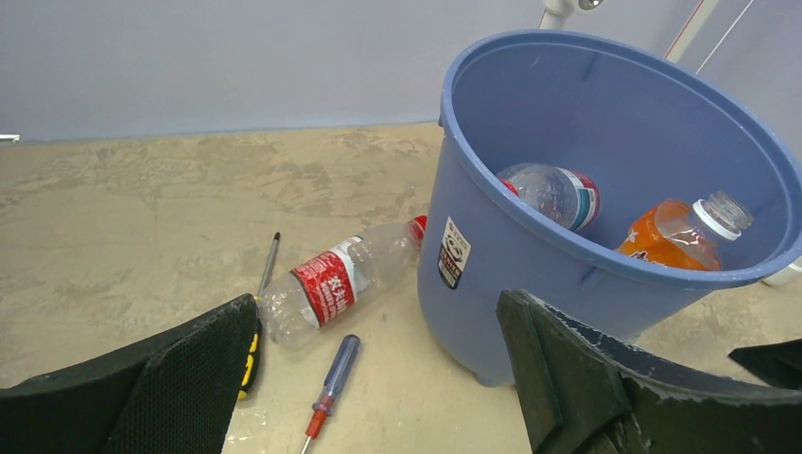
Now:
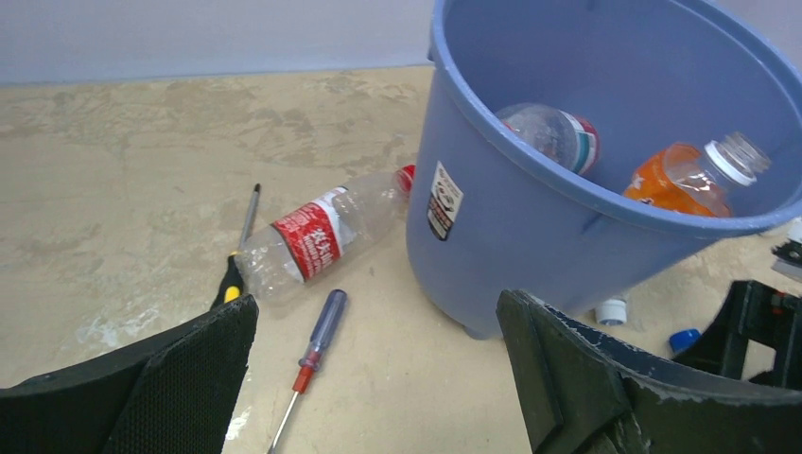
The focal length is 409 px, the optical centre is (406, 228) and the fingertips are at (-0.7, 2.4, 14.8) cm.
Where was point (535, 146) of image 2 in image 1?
[537, 202]
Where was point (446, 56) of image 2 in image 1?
[454, 126]
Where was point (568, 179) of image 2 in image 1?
[564, 235]
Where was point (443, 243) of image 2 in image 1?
[452, 291]
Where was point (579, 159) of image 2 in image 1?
[579, 213]
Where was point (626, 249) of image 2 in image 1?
[622, 299]
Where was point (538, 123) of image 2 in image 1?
[539, 181]
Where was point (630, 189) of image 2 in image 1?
[626, 243]
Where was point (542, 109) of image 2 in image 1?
[542, 168]
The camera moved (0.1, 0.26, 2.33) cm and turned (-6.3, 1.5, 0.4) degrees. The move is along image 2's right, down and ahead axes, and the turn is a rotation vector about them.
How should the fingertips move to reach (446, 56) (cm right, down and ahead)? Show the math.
Match in image 1: (454, 126)
Lens distortion: small
Without the rotation = (454, 126) rotated by (6.3, -1.5, -0.4) degrees = (444, 77)
Disparity in y = 77 - 56 = 21 px
Pixels from centre = 77 - 228 = -151 px
Depth = (focal length * move down - pixels from centre * move ahead) / disparity = (409 * 0.26 - (-151) * 2.33) / 21 = (106.34 - (-351.83)) / 21 = 458.17 / 21 = 21.8 cm
Right of the camera = (x - centre x) * depth / focal length = (446 - 406) * 21.8 / 409 = 2.1 cm
Down from the camera = (y - centre y) * depth / focal length = (56 - 228) * 21.8 / 409 = -9.2 cm
Offset = (right, down, depth) - fingertips = (2.1, -9.2, 21.8) - (-0.7, 2.4, 14.8) = (2.8, -11.6, 7.0) cm
Is that point where the fingertips would close? no
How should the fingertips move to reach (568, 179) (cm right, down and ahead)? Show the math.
Match in image 1: (564, 235)
Lens distortion: small
Without the rotation = (564, 235) rotated by (6.3, -1.5, -0.4) degrees = (552, 189)
Disparity in x = 552 - 568 = -16 px
Pixels from centre = 552 - 406 = 146 px
Depth = (focal length * move right - pixels from centre * move ahead) / disparity = (409 * 0.1 - 146 * 2.33) / (-16) = (40.9 - 340.18) / (-16) = -299.28 / (-16) = 18.7 cm
Right of the camera = (x - centre x) * depth / focal length = (568 - 406) * 18.7 / 409 = 7.4 cm
Down from the camera = (y - centre y) * depth / focal length = (179 - 228) * 18.7 / 409 = -2.2 cm
Offset = (right, down, depth) - fingertips = (7.4, -2.2, 18.7) - (-0.7, 2.4, 14.8) = (8.1, -4.6, 3.9) cm
Is that point where the fingertips would close? no
